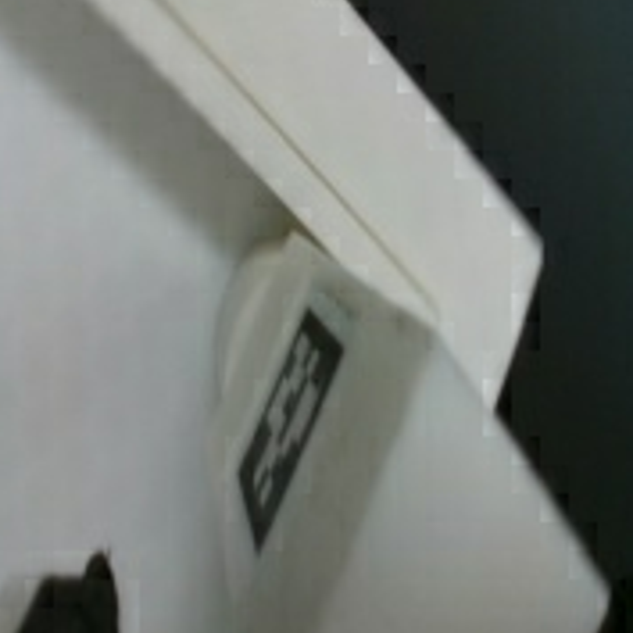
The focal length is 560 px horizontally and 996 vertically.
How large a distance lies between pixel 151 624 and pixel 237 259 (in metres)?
0.062

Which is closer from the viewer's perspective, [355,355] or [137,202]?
[355,355]

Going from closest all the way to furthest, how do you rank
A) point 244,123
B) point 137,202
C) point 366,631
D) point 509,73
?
1. point 366,631
2. point 244,123
3. point 137,202
4. point 509,73

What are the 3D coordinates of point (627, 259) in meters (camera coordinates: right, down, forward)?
(0.098, -0.010, 0.179)

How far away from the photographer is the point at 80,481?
147mm

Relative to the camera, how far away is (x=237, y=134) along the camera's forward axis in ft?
0.397

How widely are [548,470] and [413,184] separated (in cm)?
8.5

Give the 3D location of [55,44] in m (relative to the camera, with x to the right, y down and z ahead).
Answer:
(-0.062, -0.036, 0.134)

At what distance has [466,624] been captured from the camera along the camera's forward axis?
0.222 feet

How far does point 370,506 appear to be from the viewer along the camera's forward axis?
6.3cm

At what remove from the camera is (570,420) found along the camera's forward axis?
0.594ft

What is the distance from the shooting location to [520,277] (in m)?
0.142

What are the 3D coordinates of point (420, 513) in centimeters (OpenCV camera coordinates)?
(1.2, 1.3, 6.5)

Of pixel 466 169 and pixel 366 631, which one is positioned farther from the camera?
pixel 466 169

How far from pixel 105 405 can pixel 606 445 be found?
0.155m

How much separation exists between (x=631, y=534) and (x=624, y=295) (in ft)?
0.156

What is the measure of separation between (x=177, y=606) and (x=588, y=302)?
5.29 inches

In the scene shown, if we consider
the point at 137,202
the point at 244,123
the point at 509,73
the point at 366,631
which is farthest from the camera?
the point at 509,73

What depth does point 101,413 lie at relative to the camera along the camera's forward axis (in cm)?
14.6

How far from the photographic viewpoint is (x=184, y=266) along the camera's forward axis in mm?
147

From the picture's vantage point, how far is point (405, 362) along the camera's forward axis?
6.8cm

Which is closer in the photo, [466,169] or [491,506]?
[491,506]

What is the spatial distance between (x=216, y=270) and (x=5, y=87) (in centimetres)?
5.4
